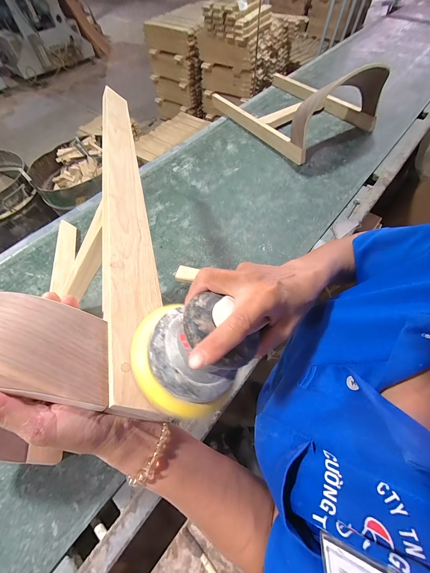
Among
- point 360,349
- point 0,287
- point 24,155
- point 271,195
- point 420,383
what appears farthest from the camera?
point 24,155

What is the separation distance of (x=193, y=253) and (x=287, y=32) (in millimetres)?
2038

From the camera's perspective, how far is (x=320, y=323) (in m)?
0.262

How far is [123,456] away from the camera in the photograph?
0.192m

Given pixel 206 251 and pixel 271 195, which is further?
pixel 271 195

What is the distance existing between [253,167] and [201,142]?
11.87 inches

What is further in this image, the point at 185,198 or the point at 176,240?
the point at 185,198

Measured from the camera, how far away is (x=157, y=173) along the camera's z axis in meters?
0.966

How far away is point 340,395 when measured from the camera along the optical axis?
0.636 feet

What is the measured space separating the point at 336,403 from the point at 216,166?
1033 millimetres

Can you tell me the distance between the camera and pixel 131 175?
0.385 m

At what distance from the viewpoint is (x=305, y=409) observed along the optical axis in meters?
0.208

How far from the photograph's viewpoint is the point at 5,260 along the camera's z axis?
764 mm

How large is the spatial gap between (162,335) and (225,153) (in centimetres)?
106.5

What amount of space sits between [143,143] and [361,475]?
1.951 m

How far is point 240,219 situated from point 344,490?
2.621 ft

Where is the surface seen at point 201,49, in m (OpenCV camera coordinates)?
(-0.087, -1.542, 1.441)

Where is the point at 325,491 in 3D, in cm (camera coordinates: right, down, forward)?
(8.3, 15.5, 16.8)

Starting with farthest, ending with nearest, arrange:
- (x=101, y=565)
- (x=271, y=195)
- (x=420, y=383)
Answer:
(x=271, y=195) → (x=101, y=565) → (x=420, y=383)

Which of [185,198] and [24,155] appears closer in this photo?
[185,198]

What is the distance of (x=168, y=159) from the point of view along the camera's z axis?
1.015m

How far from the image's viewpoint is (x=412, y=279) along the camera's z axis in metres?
0.220

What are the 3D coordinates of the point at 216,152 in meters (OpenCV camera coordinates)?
(0.009, -0.631, 1.047)
